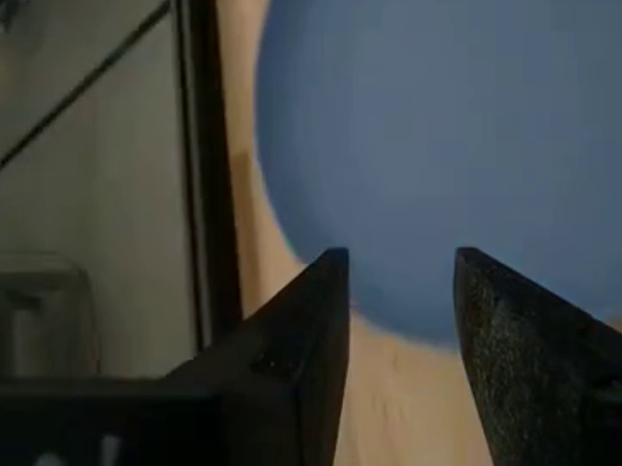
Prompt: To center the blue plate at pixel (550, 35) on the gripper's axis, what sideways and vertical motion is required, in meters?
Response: 0.050 m to the right, then 0.039 m up

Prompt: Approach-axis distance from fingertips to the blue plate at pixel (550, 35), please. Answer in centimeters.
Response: 8.6 cm

